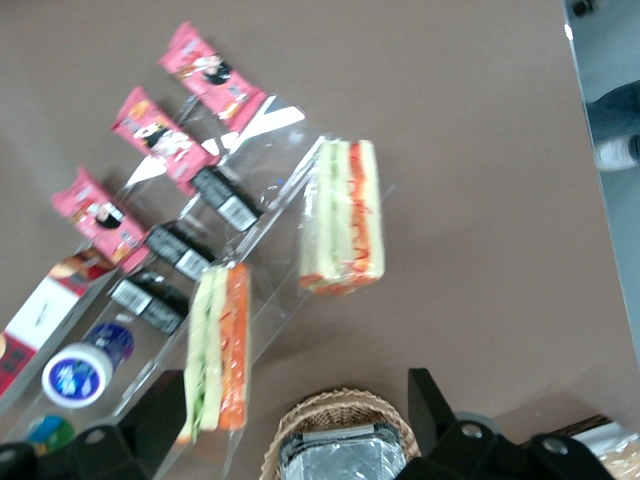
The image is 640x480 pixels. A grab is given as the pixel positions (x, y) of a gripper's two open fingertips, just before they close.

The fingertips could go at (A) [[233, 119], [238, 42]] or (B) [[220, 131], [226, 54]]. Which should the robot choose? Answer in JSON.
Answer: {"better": "B", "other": "finger_hits_object"}

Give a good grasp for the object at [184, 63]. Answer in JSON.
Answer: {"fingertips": [[194, 106], [233, 60]]}

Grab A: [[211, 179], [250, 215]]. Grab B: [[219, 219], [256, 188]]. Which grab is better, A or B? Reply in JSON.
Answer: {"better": "B", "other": "too_narrow"}

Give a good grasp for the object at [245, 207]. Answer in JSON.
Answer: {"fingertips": [[212, 216], [249, 179]]}

